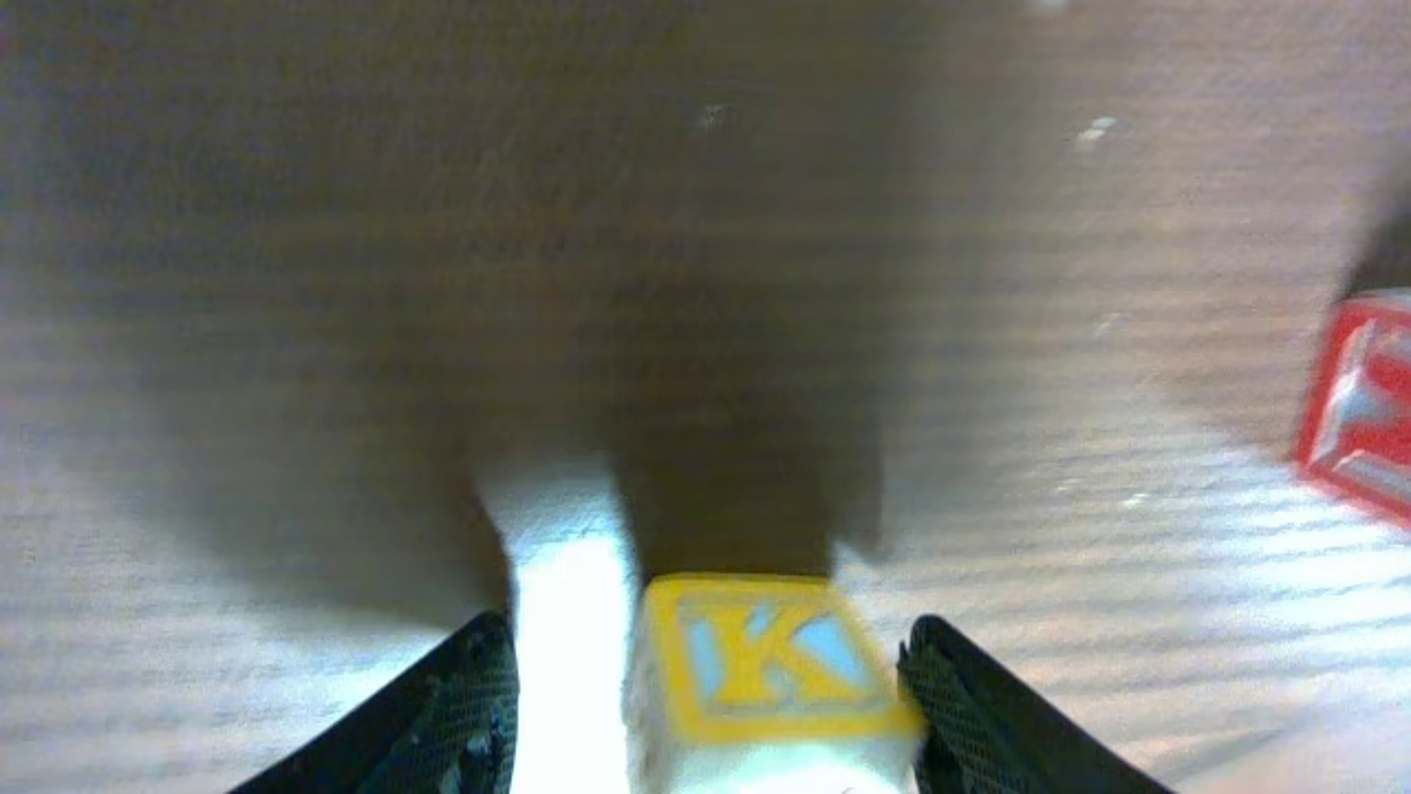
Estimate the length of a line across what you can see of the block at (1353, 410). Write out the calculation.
Real span ≈ 3.1 cm
Edge pixels: (1353, 298), (1353, 501)
Span in the image = 501 - 298 = 203 px
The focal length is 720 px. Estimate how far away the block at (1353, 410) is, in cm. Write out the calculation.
Distance = focal length · real span / span in the image = 720 · 3.1 / 203 = 11.0 cm
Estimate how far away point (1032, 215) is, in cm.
9.4
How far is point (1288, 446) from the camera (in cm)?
11.7
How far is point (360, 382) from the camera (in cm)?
8.5
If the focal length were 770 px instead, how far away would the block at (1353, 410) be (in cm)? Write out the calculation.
Distance = focal length · real span / span in the image = 770 · 3.1 / 203 = 11.8 cm
